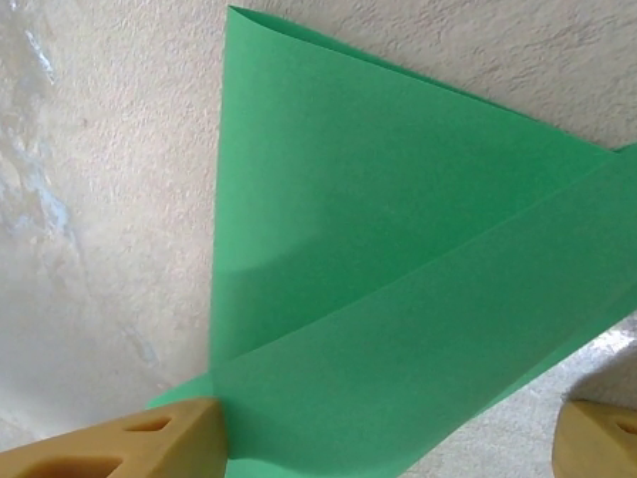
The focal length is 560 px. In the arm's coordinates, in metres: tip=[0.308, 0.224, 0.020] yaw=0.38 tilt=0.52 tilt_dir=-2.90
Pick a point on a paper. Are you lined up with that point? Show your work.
Paper: at (367, 252)
Spot straight below the gripper: (396, 423)
Gap right in the image ~ -0.009 m
Gap up in the image ~ 0.027 m
Image right, in the arm's axes = (cos(yaw), sin(yaw)) = (cos(0.38), sin(0.38)) = (0.929, 0.371)
Image up, in the arm's axes = (-sin(yaw), cos(yaw)) = (-0.371, 0.929)
Move = gap right * image right + gap up * image up = -0.009 * (0.929, 0.371) + 0.027 * (-0.371, 0.929) = (-0.018, 0.022) m
Goal = tip + move = (0.308, 0.224) + (-0.018, 0.022) = (0.290, 0.246) m
Length of the move = sqrt((-0.018)**2 + 0.022**2) = 0.028 m
Lined up (within 0.02 m)? 0.028 >= 0.02, so no
